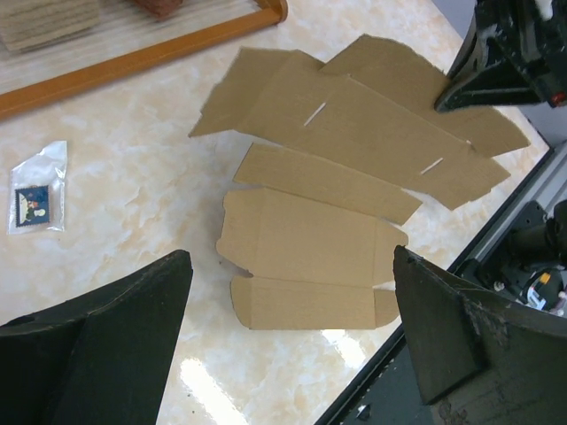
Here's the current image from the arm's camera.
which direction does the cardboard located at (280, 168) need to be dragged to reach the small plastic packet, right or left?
left
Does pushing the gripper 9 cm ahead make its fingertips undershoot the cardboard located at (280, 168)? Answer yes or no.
Yes
